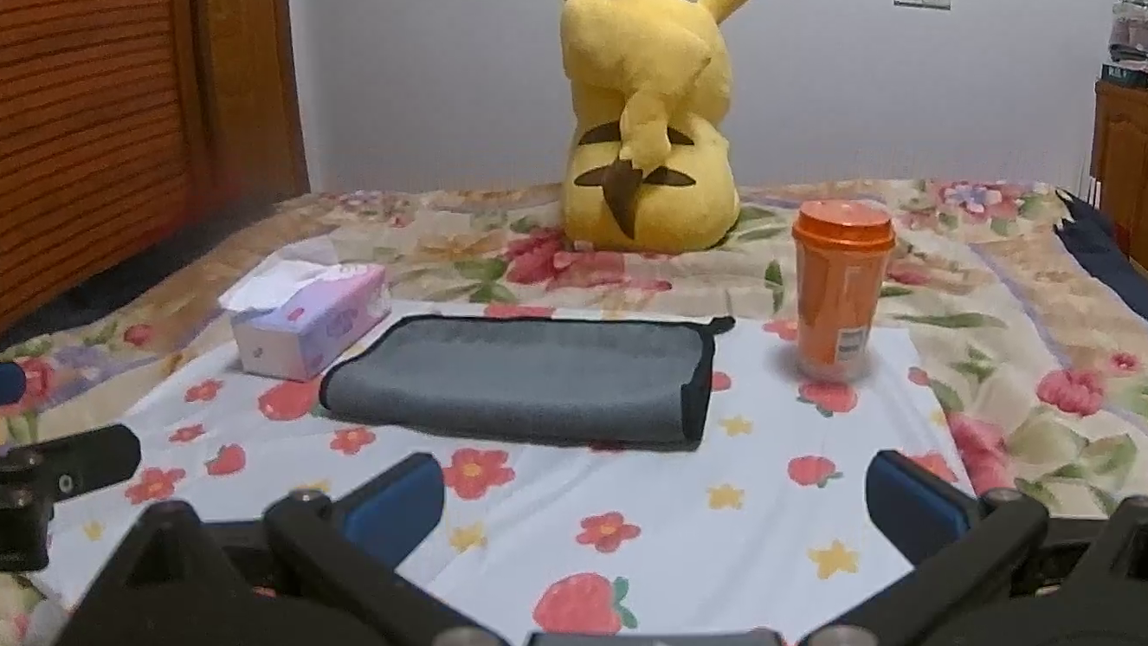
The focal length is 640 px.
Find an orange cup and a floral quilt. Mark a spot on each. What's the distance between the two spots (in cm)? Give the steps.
Orange cup: at (845, 241), depth ≈ 46.5 cm
Floral quilt: at (1061, 397), depth ≈ 50.3 cm
Offset across the image ≈ 26.6 cm
Depth offset = 50.3 - 46.5 = 3.8 cm
Total distance = sqrt(offset across the image^2 + depth offset^2) = sqrt(26.6^2 + 3.8^2) = 26.9 cm
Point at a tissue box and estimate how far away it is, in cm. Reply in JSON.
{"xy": [292, 342], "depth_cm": 50.2}
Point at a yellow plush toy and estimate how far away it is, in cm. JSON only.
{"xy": [648, 182], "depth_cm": 80.8}
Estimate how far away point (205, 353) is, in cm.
59.2
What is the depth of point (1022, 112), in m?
1.646
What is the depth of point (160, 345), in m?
0.583
